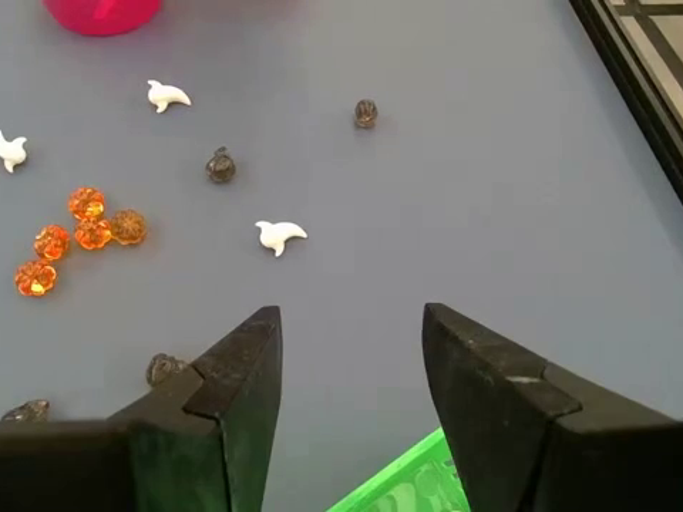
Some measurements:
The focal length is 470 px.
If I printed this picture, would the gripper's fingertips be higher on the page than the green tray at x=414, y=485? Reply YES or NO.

YES

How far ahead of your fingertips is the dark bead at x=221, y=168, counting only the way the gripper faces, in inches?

9.2 inches

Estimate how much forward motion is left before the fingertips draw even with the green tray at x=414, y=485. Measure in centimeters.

7.8 centimeters

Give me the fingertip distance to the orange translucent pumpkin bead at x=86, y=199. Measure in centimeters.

26.5 centimeters

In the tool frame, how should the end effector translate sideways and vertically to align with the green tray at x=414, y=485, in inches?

1.7 inches to the right; 5.1 inches down

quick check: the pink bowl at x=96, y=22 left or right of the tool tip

Left

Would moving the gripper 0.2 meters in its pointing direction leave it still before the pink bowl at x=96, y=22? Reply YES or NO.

YES

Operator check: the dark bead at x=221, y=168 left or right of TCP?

Left

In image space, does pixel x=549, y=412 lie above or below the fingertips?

Below

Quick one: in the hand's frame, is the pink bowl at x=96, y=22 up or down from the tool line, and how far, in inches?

4.1 inches up

